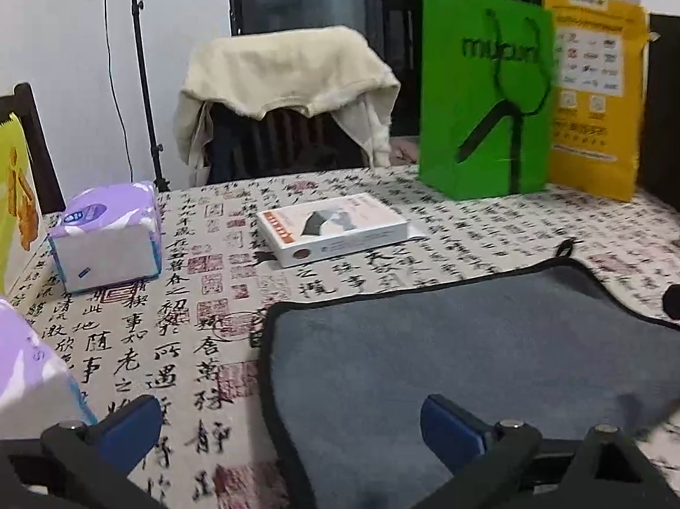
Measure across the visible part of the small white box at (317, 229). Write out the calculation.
Real size ≈ 13.6 cm
Edge pixels: (266, 240), (397, 213)
Apparent size = √((397 - 266)² + (240 - 213)²) = 134 px
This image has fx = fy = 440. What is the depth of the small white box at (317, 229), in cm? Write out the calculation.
Depth = focal length × real size / apparent size = 440 × 13.6 / 134 = 44.7 cm
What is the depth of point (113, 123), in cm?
146.4
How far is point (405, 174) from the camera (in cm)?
62.5
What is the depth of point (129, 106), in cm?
143.5
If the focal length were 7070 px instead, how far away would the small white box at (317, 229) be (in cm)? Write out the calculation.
Depth = focal length × real size / apparent size = 7070 × 13.6 / 134 = 717.6 cm
